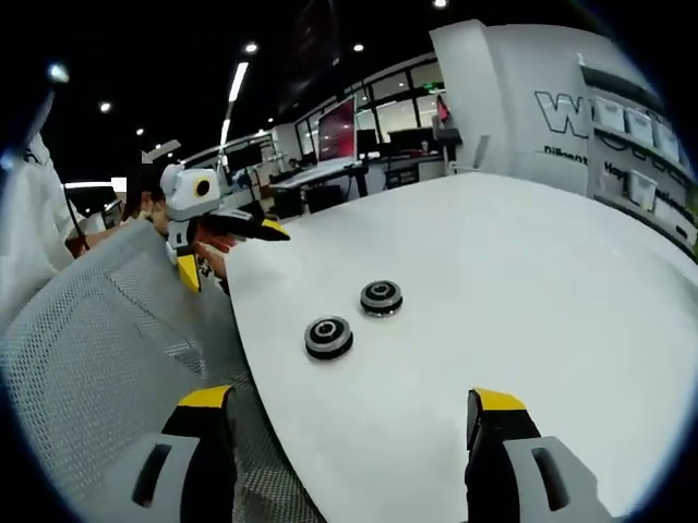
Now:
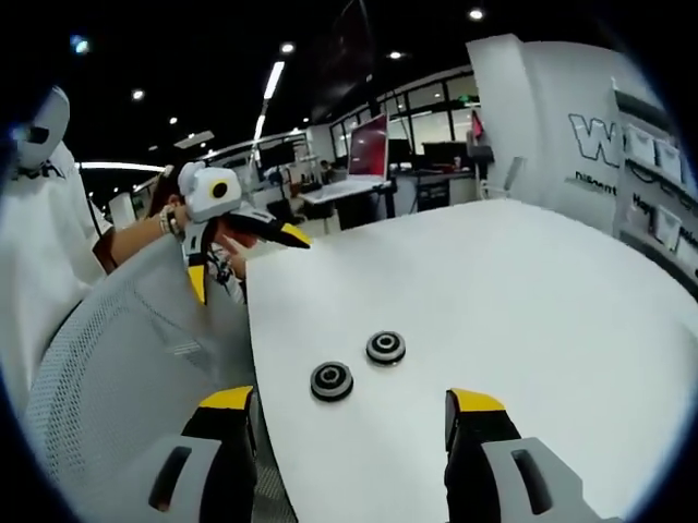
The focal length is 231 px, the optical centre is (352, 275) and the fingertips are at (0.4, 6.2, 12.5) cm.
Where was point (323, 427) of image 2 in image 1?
[322, 388]
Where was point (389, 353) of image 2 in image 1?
[385, 300]
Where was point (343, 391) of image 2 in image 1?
[342, 345]
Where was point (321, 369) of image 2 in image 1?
[315, 324]
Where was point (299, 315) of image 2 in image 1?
[284, 286]
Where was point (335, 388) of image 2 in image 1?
[332, 342]
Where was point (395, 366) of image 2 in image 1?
[392, 315]
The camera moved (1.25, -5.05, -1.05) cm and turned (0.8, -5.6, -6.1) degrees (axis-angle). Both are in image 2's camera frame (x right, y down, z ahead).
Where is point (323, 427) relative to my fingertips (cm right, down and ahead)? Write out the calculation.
In image 1: (322, 388)
Lens distortion: too large to triangulate
Depth ≈ 18.3 cm
Right of the camera ≈ -2.7 cm
Down from the camera ≈ 14.4 cm
From the fingertips = (right, down, depth) − fingertips = (-2.7, 14.4, 18.3) − (0.4, 6.2, 12.5) = (-3.1, 8.2, 5.8) cm
Between the fingers? no
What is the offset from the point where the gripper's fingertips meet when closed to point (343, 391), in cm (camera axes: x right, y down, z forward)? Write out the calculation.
In image 1: (342, 345)
Lens distortion: too large to triangulate
Depth ≈ 20.1 cm
Right of the camera ≈ -0.8 cm
Down from the camera ≈ 11.1 cm
From the fingertips = (right, down, depth) − fingertips = (-0.8, 11.1, 20.1) − (0.4, 6.2, 12.5) = (-1.2, 4.9, 7.6) cm
Between the fingers? no
